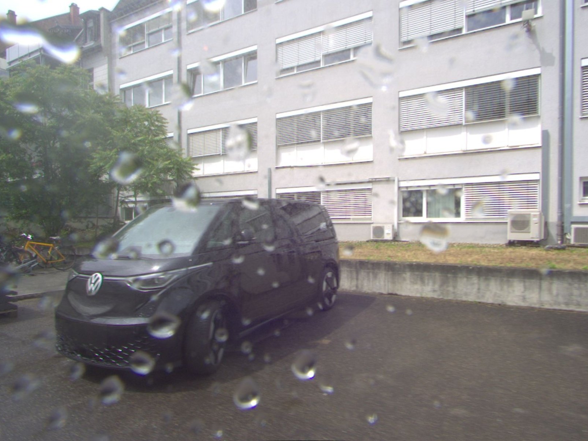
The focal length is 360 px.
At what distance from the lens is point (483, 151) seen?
11.5 metres

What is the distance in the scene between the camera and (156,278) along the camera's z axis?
354 cm

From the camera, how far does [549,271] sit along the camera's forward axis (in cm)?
610

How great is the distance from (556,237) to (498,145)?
3217 millimetres

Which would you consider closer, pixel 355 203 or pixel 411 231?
pixel 411 231

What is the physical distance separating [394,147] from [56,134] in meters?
12.9

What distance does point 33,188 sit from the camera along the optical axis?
46.3ft

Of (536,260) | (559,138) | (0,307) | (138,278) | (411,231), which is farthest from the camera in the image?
(411,231)

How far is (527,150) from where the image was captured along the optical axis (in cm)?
1085

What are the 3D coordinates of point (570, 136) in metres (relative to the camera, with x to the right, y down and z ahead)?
(8.01, -2.35, 10.27)

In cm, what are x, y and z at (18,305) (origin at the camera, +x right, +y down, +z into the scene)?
(-469, 140, 628)

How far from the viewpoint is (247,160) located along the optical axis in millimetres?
16505

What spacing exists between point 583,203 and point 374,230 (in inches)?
243

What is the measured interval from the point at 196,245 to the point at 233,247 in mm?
549

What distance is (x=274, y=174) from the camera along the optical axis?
51.0 ft

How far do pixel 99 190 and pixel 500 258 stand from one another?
1418cm

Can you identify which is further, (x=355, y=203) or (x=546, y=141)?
(x=355, y=203)

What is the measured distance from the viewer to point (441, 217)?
40.8 ft

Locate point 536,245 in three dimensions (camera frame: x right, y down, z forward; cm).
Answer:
(698, 69, 1015)

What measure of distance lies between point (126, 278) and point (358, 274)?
17.2 feet

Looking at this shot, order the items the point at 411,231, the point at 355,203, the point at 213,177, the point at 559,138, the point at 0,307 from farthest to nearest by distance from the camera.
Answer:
the point at 213,177
the point at 355,203
the point at 411,231
the point at 559,138
the point at 0,307

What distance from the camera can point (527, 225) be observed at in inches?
412

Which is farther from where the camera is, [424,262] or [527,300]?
[424,262]
